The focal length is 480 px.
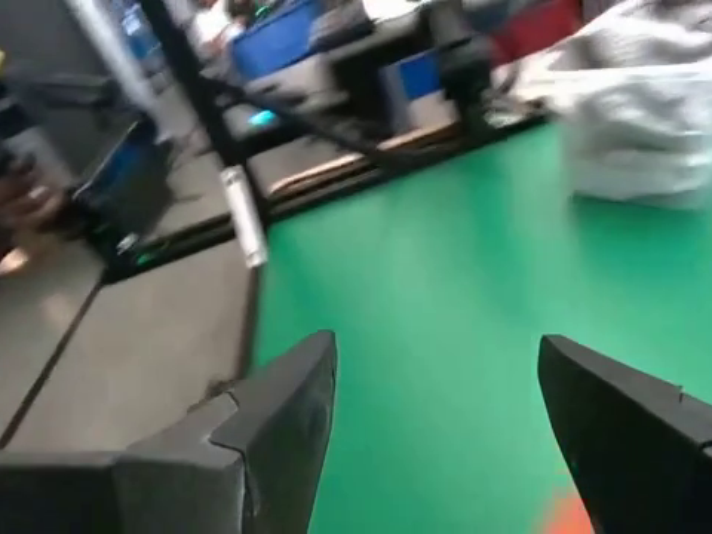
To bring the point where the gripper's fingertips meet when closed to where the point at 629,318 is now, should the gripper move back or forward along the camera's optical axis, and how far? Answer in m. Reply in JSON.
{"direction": "forward", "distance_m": 0.273}

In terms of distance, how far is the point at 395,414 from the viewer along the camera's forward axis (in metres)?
0.392

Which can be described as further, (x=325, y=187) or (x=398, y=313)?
(x=325, y=187)

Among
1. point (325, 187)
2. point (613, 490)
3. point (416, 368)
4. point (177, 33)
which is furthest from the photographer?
point (325, 187)

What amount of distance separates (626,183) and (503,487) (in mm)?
342

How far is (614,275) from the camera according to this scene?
427mm

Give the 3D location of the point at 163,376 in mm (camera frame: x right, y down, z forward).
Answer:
(-844, 485, 2210)

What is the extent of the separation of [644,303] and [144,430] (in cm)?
195.7

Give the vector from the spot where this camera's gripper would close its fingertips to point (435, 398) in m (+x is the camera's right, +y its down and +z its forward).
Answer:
(0.046, 0.088, 0.284)

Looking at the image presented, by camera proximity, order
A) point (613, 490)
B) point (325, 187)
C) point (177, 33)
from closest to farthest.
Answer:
1. point (613, 490)
2. point (177, 33)
3. point (325, 187)

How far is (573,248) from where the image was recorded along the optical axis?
47.9 centimetres

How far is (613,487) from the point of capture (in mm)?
74

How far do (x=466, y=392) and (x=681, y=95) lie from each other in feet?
1.086

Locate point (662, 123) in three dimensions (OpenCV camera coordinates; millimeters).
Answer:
(285, -133, 422)

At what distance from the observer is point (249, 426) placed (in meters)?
0.065

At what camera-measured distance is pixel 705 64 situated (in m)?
0.414

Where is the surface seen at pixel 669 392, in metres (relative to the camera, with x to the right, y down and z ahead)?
(0.050, 0.020, 0.072)

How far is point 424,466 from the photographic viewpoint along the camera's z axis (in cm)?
34.4

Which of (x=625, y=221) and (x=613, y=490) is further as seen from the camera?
(x=625, y=221)

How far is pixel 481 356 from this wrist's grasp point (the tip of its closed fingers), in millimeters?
319

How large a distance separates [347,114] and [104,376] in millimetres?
1944

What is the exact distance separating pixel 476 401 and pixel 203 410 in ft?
1.099

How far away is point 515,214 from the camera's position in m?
0.570

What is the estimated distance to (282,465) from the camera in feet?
0.234

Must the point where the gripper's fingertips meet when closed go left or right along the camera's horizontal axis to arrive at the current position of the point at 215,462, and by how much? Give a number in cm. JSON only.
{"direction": "left", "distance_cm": 3.6}

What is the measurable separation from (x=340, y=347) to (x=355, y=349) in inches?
0.68

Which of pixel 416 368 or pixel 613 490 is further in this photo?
pixel 416 368
